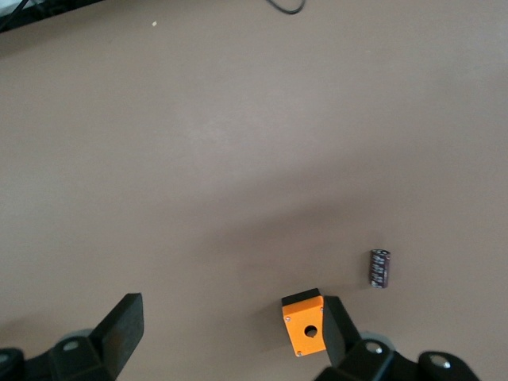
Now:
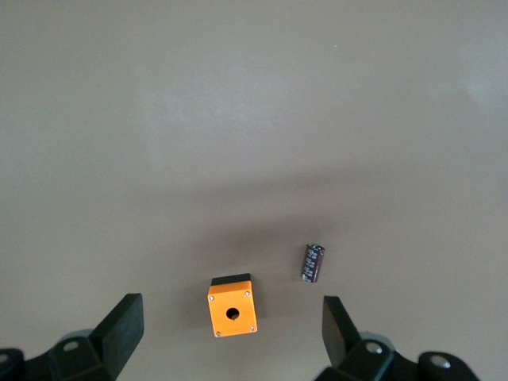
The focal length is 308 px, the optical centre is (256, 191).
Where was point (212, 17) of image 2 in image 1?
[244, 48]
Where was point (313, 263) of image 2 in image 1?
[381, 268]
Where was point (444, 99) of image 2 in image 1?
[489, 81]
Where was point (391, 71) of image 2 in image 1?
[428, 64]
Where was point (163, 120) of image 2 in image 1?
[213, 153]
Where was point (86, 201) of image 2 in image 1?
[151, 242]
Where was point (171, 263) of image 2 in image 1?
[240, 290]
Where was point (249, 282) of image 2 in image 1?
[321, 298]
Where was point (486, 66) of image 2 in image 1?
out of view
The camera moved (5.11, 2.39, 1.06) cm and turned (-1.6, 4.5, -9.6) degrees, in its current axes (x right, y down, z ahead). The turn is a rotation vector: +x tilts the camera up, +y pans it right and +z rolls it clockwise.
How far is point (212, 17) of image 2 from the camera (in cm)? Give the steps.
Same point in image 1: (244, 48)
Lens distortion: small
Corrected for the turn = (244, 48) rotated by (1.6, -4.5, 9.6) degrees = (245, 35)
Shift in x = 245 - 212 = 33 px
Pixels from centre = 245 - 256 = -11 px
Depth = (focal length * move right - pixels from centre * move ahead) / shift = (308 * 5.11 - (-11) * 1.06) / 33 = (1573.88 - (-11.66)) / 33 = 1585.54 / 33 = 48.0 cm
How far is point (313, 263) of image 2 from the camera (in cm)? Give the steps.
Same point in image 1: (381, 268)
Lens distortion: small
Corrected for the turn = (381, 268) rotated by (1.6, -4.5, 9.6) degrees = (340, 274)
Shift in x = 340 - 313 = 27 px
Pixels from centre = 340 - 256 = 84 px
Depth = (focal length * move right - pixels from centre * move ahead) / shift = (308 * 5.11 - 84 * 1.06) / 27 = (1573.88 - 89.04) / 27 = 1484.84 / 27 = 55.0 cm
